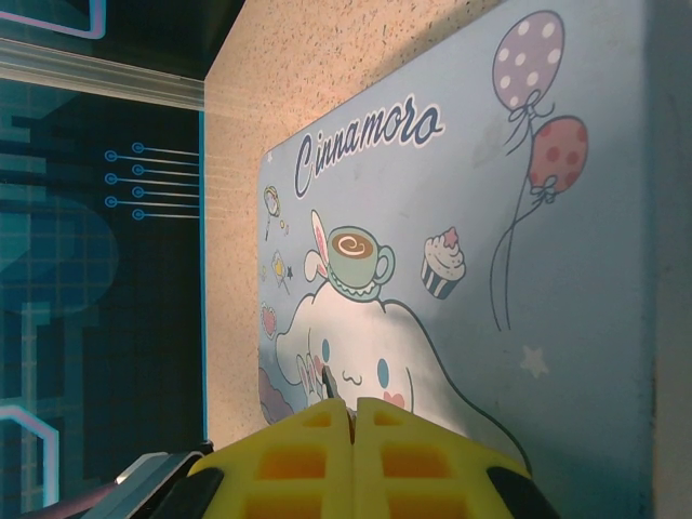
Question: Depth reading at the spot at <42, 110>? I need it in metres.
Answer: Approximately 0.627 meters

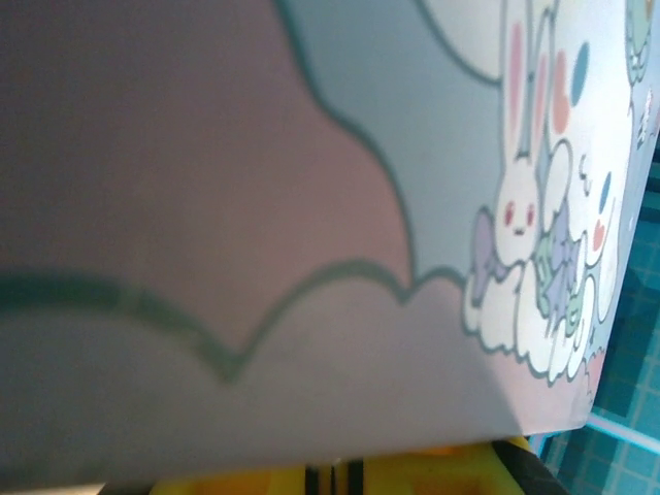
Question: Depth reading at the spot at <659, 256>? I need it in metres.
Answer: Approximately 0.544 meters

